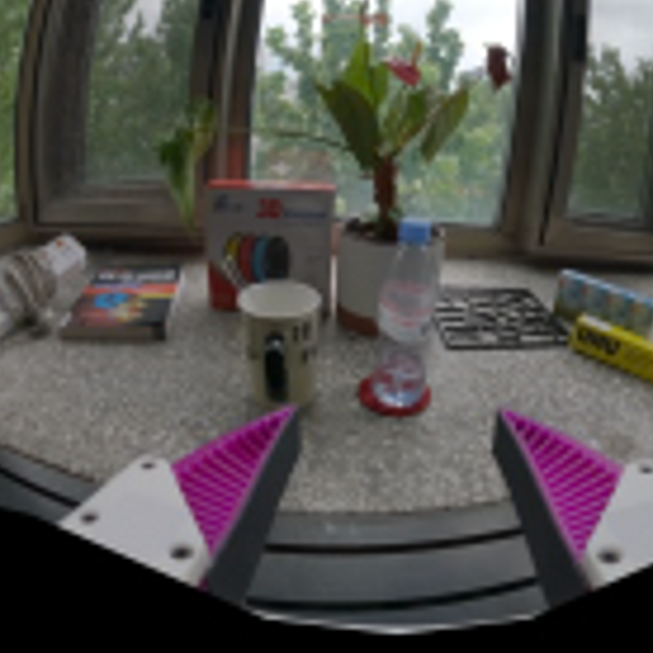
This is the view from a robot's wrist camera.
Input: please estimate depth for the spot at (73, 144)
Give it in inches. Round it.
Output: around 34 inches
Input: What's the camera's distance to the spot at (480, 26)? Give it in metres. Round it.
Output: around 0.74 metres
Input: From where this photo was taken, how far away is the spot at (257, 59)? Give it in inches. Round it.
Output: around 31 inches
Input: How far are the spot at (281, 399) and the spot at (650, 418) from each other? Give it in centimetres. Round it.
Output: around 47 centimetres
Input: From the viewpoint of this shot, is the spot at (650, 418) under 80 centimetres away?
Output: yes
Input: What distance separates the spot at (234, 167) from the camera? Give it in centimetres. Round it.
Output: around 90 centimetres
